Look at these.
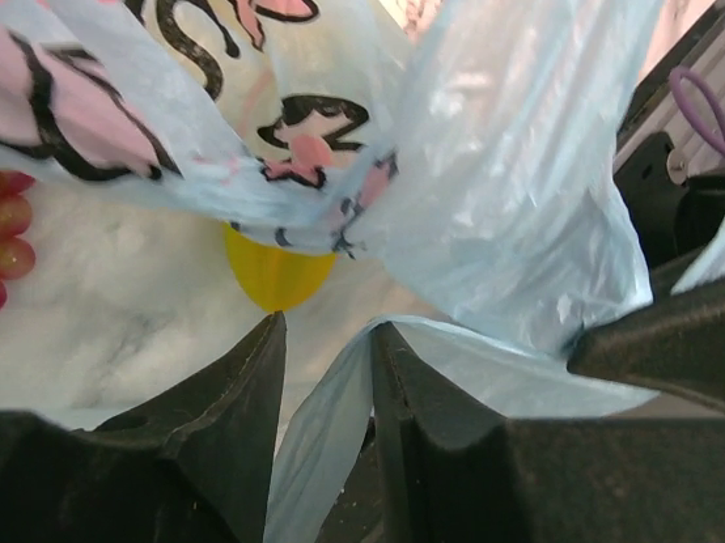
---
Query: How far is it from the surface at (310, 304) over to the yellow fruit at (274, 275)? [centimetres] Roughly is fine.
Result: 5
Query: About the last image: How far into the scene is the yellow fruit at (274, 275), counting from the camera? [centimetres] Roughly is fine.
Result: 24
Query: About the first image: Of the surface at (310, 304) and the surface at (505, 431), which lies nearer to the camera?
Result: surface at (505, 431)
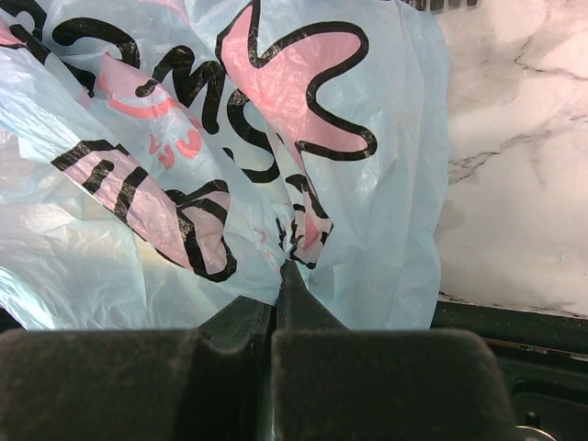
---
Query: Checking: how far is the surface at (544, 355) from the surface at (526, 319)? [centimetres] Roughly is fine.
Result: 2
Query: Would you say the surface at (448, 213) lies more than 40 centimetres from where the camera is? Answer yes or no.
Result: No
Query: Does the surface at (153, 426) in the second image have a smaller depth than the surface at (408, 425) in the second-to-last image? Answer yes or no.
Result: Yes
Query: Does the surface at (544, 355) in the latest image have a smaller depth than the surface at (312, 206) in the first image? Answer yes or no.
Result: No
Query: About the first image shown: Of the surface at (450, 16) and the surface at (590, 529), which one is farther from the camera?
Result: surface at (450, 16)
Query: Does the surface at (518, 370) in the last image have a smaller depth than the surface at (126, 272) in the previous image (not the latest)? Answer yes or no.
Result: Yes
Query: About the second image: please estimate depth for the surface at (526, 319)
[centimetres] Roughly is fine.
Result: 18
